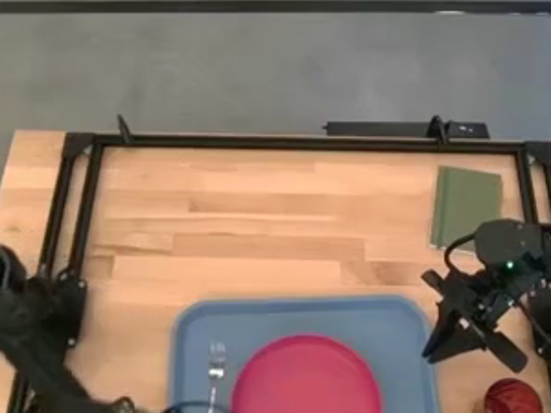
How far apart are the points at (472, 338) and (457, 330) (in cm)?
2.5
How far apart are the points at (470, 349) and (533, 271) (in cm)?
13.6
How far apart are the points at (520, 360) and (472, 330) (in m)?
0.071
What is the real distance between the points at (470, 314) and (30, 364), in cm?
55.9
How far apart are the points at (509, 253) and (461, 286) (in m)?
0.074
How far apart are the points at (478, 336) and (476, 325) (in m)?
0.025
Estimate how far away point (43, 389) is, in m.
0.623
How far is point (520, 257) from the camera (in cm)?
72.2
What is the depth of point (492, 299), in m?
0.744
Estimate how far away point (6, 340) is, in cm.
61.8
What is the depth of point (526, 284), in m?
0.785
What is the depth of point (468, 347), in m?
0.814
